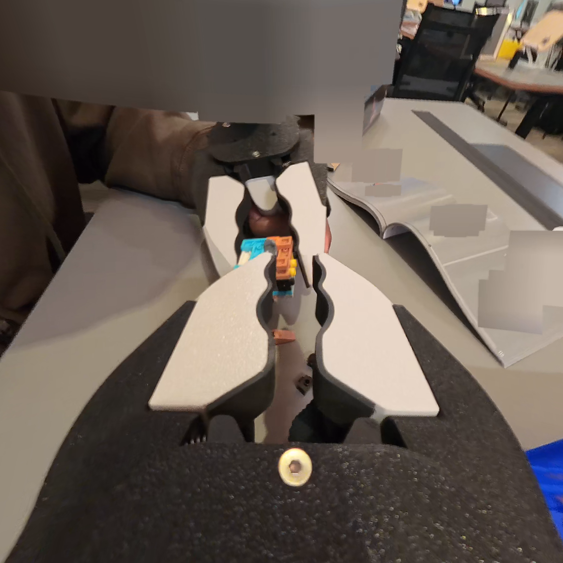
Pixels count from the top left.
Find the depth of the surface at x=134, y=176.
Answer:
~12.7in
Kindly provide the distance between the surface at x=422, y=340 and the surface at x=183, y=122.
Answer:
~13.0in
Which is farther out, the surface at x=422, y=340 or the surface at x=183, y=122?
Answer:
the surface at x=183, y=122
